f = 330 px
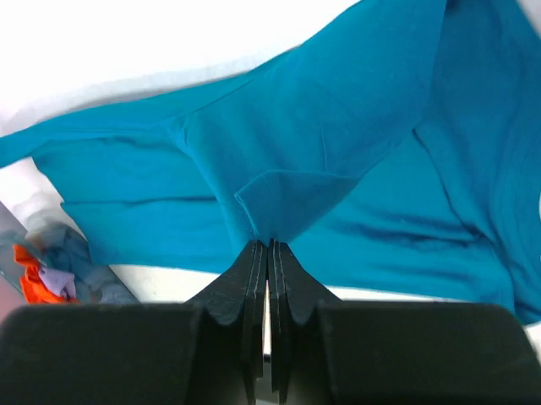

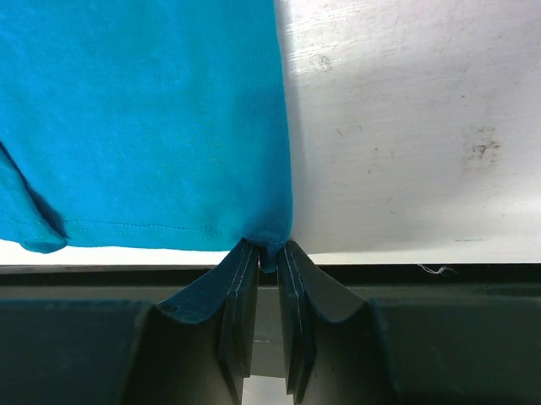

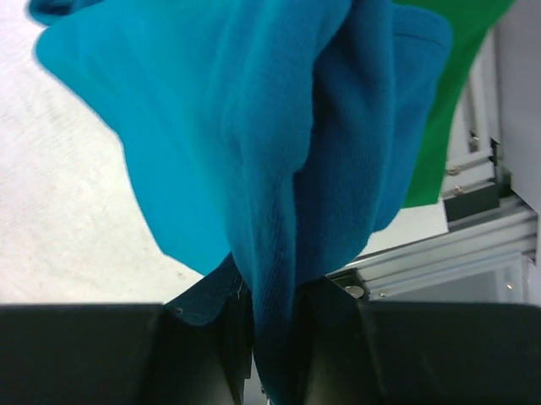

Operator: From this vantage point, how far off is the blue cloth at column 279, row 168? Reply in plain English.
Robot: The blue cloth at column 279, row 168 is at a depth of 0.078 metres.
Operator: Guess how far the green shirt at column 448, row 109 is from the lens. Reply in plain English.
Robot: Along the camera's viewing axis, the green shirt at column 448, row 109 is 0.222 metres out.
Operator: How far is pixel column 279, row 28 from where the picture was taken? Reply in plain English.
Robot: The estimated depth of pixel column 279, row 28 from the camera is 0.073 metres.
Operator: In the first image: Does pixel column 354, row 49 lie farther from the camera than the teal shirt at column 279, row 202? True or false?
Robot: true
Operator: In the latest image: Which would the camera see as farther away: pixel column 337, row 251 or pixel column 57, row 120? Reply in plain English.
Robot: Looking at pixel column 337, row 251 and pixel column 57, row 120, the one further back is pixel column 57, row 120.
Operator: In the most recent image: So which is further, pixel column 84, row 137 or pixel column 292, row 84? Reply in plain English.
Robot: Comparing pixel column 292, row 84 and pixel column 84, row 137, the more distant object is pixel column 84, row 137.
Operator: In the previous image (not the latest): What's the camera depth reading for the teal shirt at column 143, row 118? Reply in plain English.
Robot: The z-distance from the camera to the teal shirt at column 143, row 118 is 0.113 metres.
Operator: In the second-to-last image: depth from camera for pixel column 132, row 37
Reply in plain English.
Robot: The range from the camera to pixel column 132, row 37 is 0.094 metres.
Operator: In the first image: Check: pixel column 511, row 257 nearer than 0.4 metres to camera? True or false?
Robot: true
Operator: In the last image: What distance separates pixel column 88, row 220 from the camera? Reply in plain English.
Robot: Pixel column 88, row 220 is at a depth of 0.380 metres.
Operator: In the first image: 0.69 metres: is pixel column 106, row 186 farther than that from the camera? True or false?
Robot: false
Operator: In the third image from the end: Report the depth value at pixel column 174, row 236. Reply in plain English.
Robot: Pixel column 174, row 236 appears at a camera distance of 0.457 metres.
